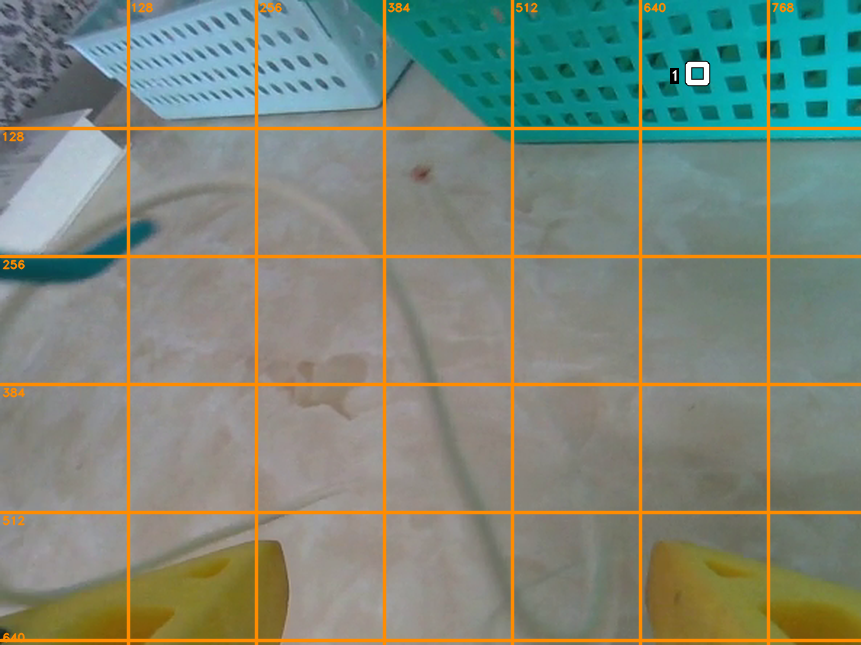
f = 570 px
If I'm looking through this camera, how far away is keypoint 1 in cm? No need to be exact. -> 17 cm
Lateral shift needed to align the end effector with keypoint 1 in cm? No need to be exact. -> Right: 7 cm
